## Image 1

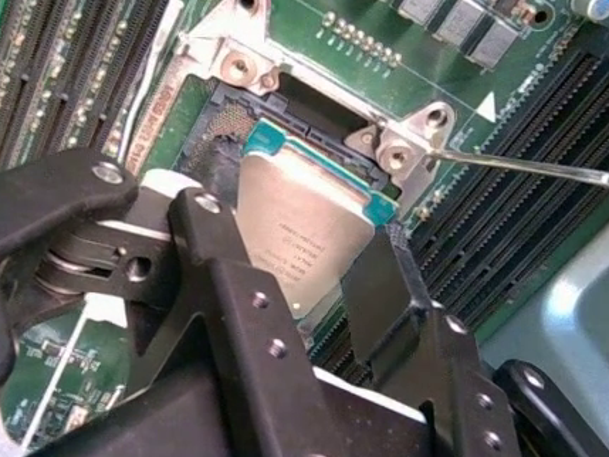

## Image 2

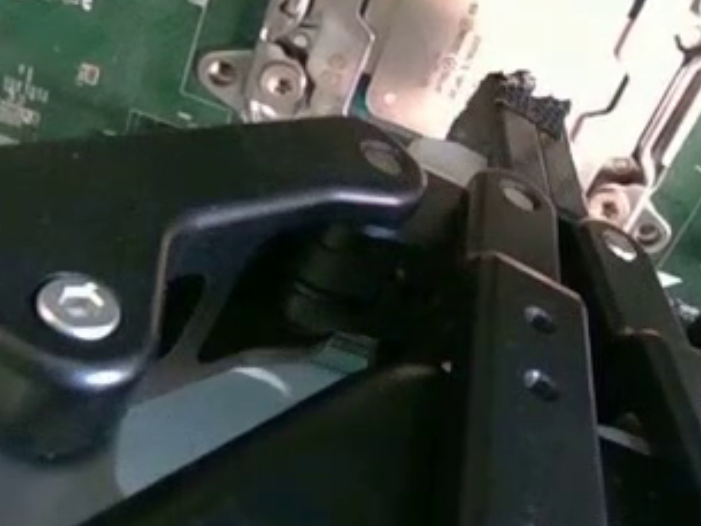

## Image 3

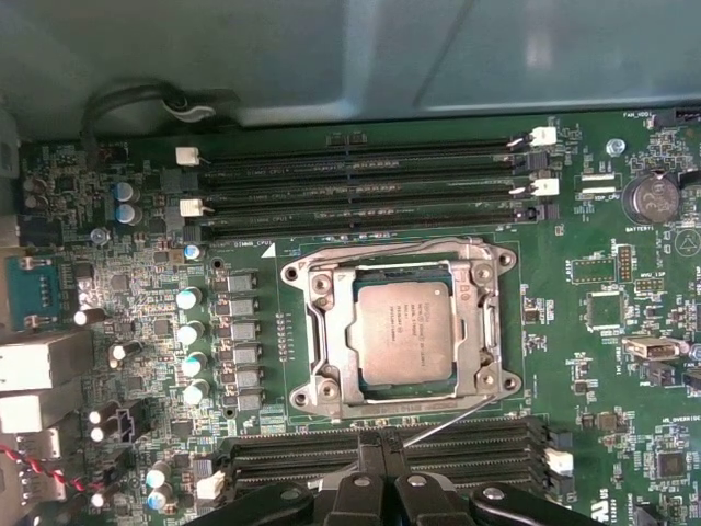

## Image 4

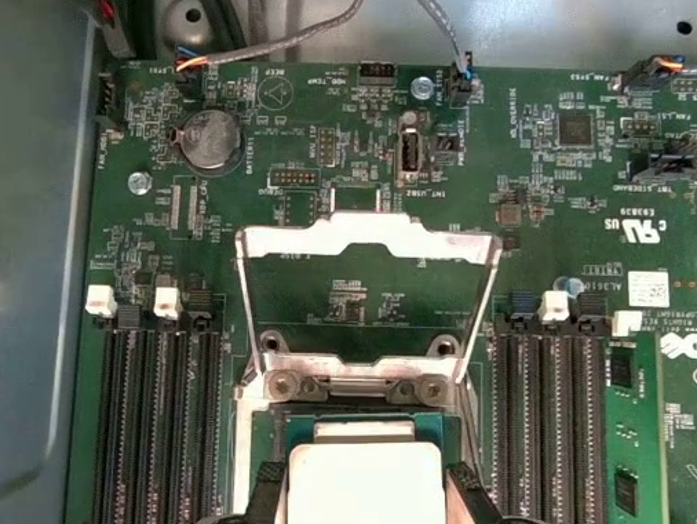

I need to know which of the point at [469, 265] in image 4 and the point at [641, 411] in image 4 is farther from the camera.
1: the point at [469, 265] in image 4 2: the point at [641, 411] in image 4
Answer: 1
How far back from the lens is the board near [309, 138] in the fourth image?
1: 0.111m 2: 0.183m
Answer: 2
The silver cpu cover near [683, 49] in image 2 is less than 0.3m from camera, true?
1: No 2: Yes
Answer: 2
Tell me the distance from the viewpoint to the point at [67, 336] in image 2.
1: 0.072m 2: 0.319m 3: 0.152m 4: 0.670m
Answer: 1
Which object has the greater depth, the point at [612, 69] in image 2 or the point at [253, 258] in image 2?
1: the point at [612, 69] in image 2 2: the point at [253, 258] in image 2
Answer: 1
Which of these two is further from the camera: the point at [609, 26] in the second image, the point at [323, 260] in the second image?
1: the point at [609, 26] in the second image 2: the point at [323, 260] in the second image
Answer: 1
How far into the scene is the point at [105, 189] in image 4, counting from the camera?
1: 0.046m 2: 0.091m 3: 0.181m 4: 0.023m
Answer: 3
